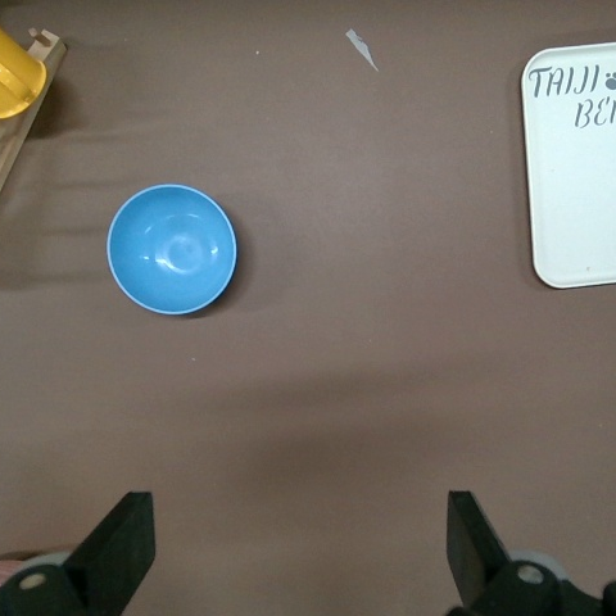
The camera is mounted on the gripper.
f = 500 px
**Give the distance from the end effector fingertips to the empty blue bowl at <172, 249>. No need to be exact. Don't use digits.**
Forty-five centimetres.

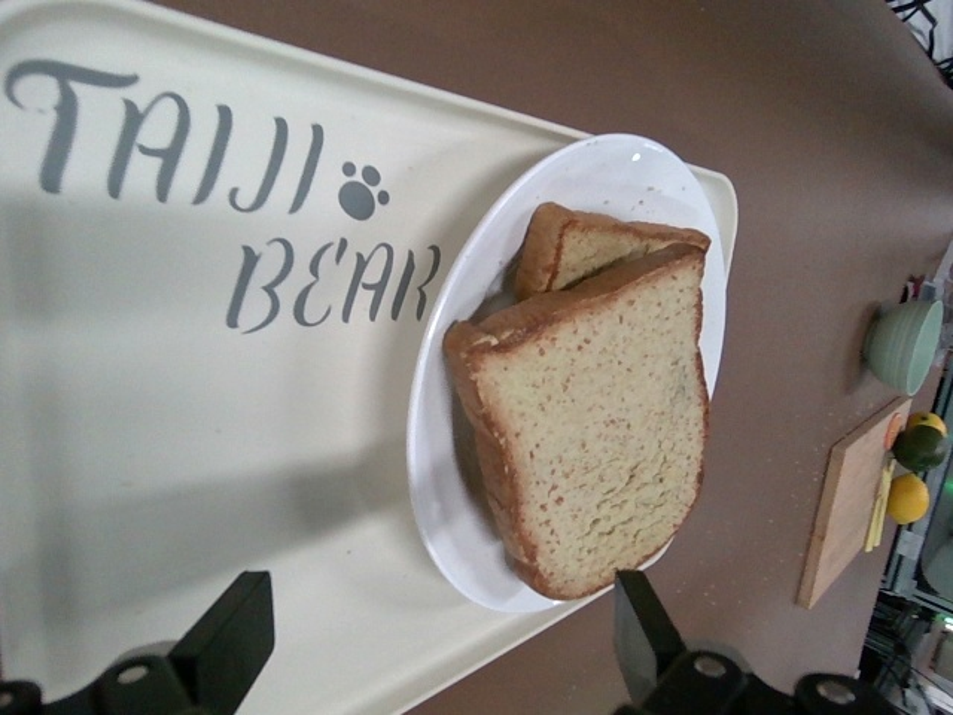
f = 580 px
**Give the distance from the end effector fingertips to the tray at <151, 419>. No need to be exact. Don't use digits.**
Ten centimetres.

